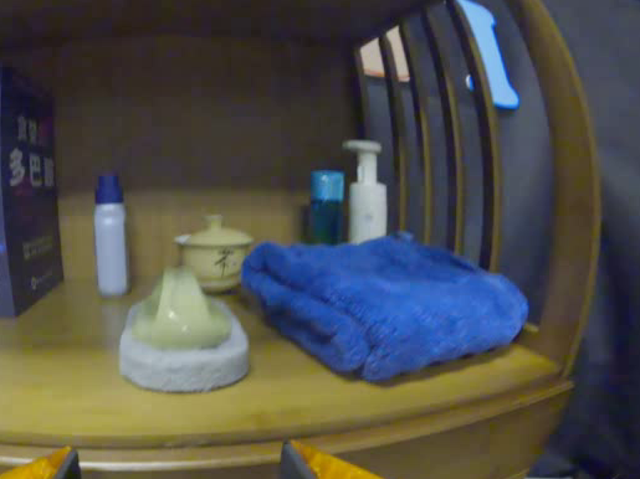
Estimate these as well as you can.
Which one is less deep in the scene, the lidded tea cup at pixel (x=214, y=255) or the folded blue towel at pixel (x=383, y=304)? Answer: the folded blue towel
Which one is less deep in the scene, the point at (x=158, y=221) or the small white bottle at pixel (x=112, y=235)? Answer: the small white bottle at pixel (x=112, y=235)
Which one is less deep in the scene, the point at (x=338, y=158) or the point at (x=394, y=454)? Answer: the point at (x=394, y=454)
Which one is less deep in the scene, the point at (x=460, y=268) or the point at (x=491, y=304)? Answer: the point at (x=491, y=304)
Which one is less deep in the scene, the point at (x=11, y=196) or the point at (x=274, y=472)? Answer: the point at (x=274, y=472)
